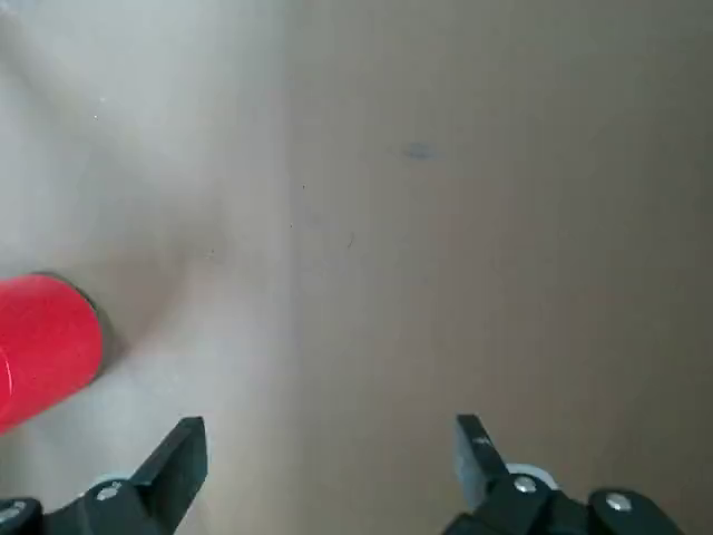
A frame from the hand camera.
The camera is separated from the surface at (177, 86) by 57.7 cm.
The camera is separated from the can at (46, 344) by 50.6 cm.
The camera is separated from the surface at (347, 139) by 58.1 cm.
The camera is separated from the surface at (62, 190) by 59.5 cm.
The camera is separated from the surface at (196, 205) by 59.3 cm.
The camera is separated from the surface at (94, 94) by 58.0 cm.
